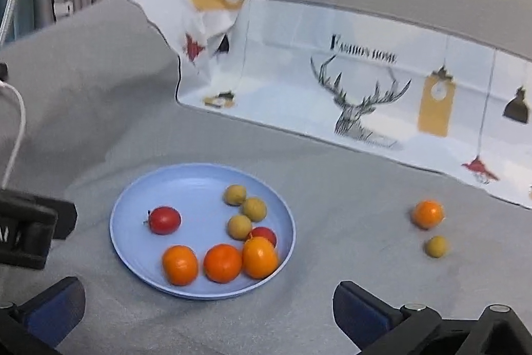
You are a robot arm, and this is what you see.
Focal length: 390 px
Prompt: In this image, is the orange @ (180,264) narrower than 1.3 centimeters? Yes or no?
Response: no

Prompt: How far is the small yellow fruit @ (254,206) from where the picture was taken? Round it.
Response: 43 centimeters

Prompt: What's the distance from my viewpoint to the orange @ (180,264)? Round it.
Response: 34 centimeters

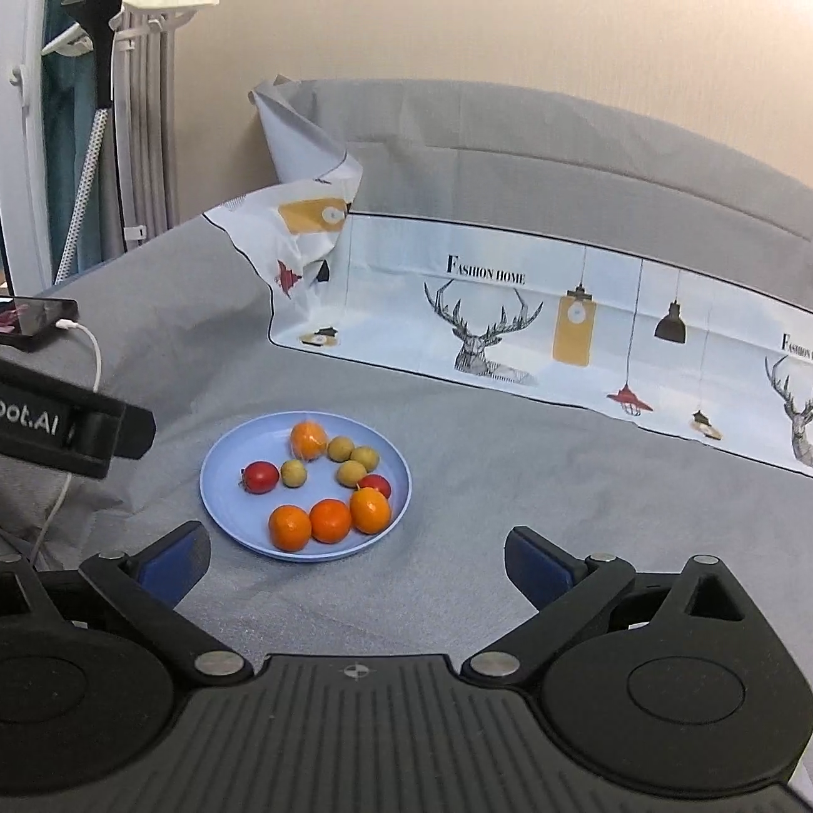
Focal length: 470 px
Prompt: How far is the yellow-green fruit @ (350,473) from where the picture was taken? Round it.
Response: 44 centimeters

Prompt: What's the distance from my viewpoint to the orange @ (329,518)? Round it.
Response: 38 centimeters

